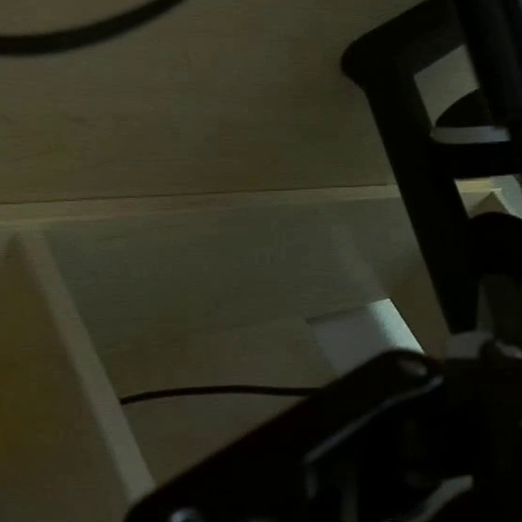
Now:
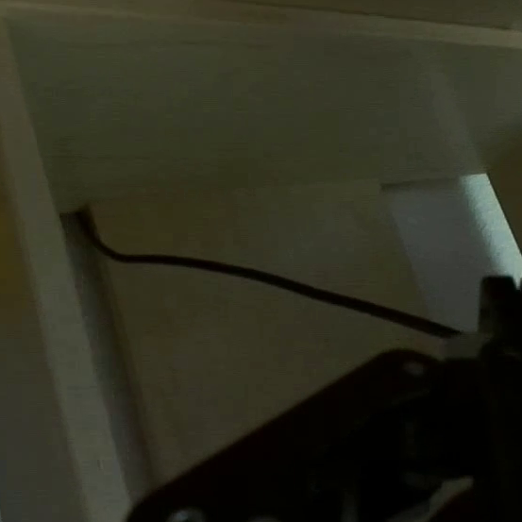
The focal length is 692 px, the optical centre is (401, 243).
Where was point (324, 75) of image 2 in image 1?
[258, 237]
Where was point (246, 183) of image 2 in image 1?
[197, 333]
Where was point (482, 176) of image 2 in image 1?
[386, 301]
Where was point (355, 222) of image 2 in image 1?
[289, 352]
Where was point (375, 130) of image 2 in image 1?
[297, 274]
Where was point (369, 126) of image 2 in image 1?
[293, 271]
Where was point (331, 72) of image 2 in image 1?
[263, 234]
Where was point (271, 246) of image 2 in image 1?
[224, 382]
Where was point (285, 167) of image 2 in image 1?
[229, 315]
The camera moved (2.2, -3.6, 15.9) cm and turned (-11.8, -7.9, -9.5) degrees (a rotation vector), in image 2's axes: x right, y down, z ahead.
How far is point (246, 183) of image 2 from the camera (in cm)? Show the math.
In image 1: (197, 333)
Lens distortion: small
With the camera's turn undone = (197, 333) rotated by (11.8, 7.9, 9.5) degrees = (297, 164)
Parallax in x = 297 - 246 = 51 px
Pixels from centre = 297 - 401 = -104 px
Depth = (focal length * move right - pixels from centre * move ahead) / parallax = (692 * 2.2 - (-104) * 15.9) / 51 = (1522.4 - (-1653.6)) / 51 = 3176 / 51 = 62.3 cm
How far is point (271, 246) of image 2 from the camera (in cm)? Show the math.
In image 1: (224, 382)
Lens distortion: small
With the camera's turn undone = (224, 382) rotated by (11.8, 7.9, 9.5) degrees = (317, 214)
Parallax in x = 317 - 271 = 46 px
Pixels from centre = 317 - 401 = -84 px
Depth = (focal length * move right - pixels from centre * move ahead) / parallax = (692 * 2.2 - (-84) * 15.9) / 46 = (1522.4 - (-1335.6)) / 46 = 2858 / 46 = 62.1 cm
